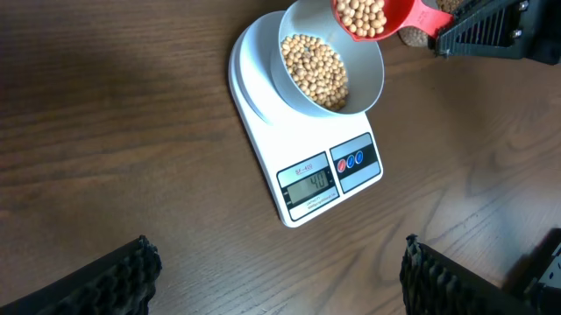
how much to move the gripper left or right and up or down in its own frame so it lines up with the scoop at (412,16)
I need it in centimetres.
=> 10.2 centimetres right, 7.4 centimetres up
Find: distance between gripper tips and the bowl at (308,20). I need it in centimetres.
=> 26.9 centimetres
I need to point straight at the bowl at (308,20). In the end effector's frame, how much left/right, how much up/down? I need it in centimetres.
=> 2.7 centimetres right, 7.0 centimetres up
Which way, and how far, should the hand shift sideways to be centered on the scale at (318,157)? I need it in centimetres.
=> 4.0 centimetres right
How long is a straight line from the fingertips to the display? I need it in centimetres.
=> 21.9 centimetres
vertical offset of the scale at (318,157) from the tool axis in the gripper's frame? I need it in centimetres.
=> 6.7 centimetres down
